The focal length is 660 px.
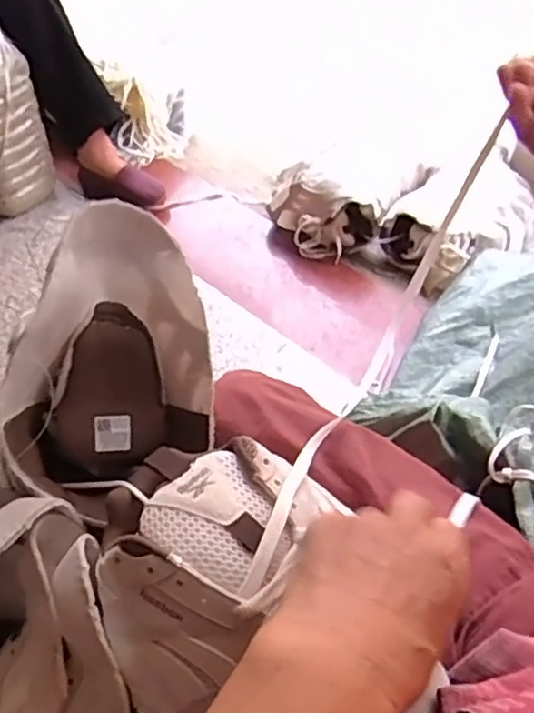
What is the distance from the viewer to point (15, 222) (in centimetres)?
141.5

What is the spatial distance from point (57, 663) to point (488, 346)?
880 millimetres

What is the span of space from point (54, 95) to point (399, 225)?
0.754 meters

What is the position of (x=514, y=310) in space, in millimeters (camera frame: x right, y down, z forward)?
(395, -69, 1115)

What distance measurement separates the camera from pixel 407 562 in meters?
0.280

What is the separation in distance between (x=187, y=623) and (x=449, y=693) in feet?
0.414

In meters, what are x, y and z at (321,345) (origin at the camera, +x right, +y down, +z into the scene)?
(0.088, -0.015, 1.128)

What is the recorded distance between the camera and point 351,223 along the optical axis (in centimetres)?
126.0

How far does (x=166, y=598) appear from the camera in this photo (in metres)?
0.318

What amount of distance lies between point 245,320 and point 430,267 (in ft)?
1.150

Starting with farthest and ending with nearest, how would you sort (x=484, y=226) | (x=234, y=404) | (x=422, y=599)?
1. (x=484, y=226)
2. (x=234, y=404)
3. (x=422, y=599)

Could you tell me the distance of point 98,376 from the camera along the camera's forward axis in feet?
1.519

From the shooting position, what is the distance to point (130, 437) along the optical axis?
47.6cm

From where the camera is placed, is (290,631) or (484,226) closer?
(290,631)

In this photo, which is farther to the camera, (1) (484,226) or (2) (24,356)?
(1) (484,226)

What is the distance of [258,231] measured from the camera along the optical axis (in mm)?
1402

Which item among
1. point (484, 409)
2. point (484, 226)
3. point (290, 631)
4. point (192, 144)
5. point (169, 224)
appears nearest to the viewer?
point (290, 631)

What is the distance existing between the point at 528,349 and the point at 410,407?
0.291m

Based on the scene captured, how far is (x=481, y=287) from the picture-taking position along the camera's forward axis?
1145mm

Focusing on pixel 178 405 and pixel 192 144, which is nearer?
pixel 178 405

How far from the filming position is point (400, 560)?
0.280 m

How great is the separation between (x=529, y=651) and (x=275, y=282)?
3.279ft

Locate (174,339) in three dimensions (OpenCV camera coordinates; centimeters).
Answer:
(-6.6, -1.1, 47.3)
